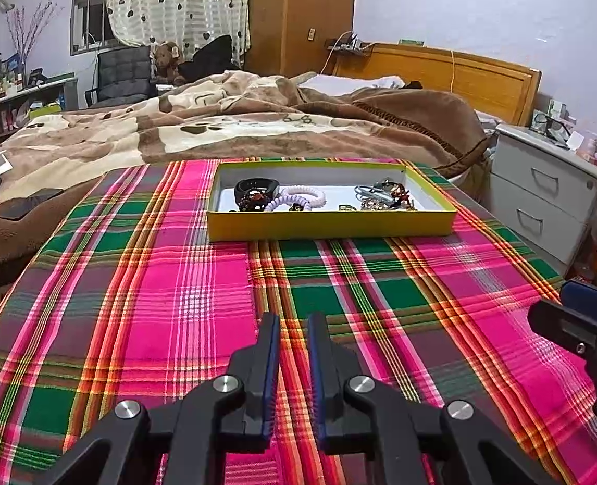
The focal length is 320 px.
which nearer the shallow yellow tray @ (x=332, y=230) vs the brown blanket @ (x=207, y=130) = The shallow yellow tray.
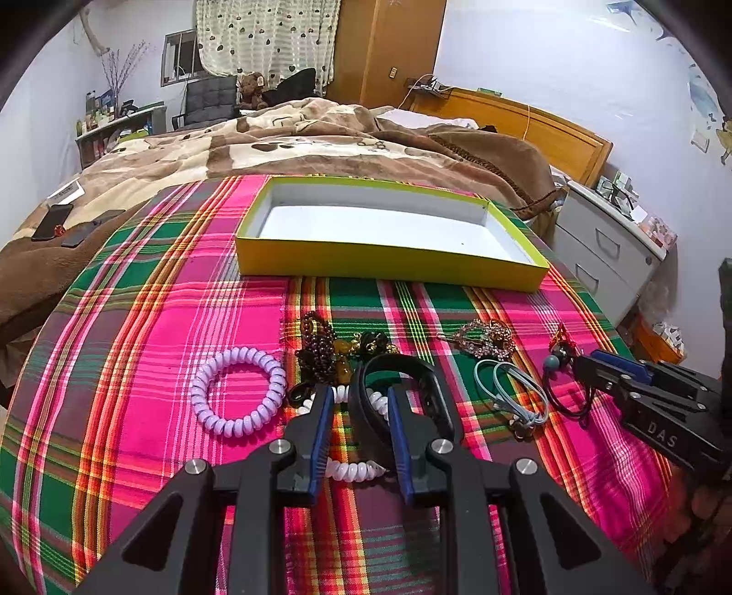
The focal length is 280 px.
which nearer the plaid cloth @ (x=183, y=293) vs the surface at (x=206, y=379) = The surface at (x=206, y=379).
